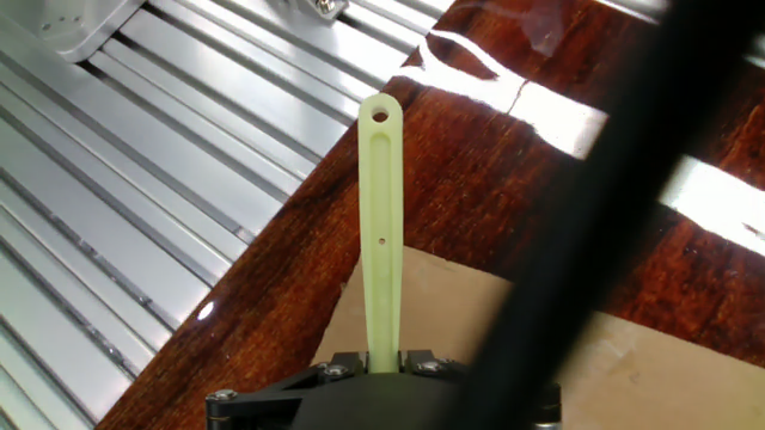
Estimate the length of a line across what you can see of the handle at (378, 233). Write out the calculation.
Actual span ≈ 1.3 cm
Endpoints: (360, 233), (403, 233)
Apparent span = 403 - 360 = 43 px
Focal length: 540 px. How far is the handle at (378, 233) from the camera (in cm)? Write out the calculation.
Distance from the camera = focal length * actual span / apparent span = 540 * 1.3 / 43 = 16.3 cm
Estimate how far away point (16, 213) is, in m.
0.442
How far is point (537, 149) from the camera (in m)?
0.384
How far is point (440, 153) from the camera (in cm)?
39.6
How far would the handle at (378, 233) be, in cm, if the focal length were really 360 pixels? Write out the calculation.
Distance from the camera = focal length * actual span / apparent span = 360 * 1.3 / 43 = 10.9 cm
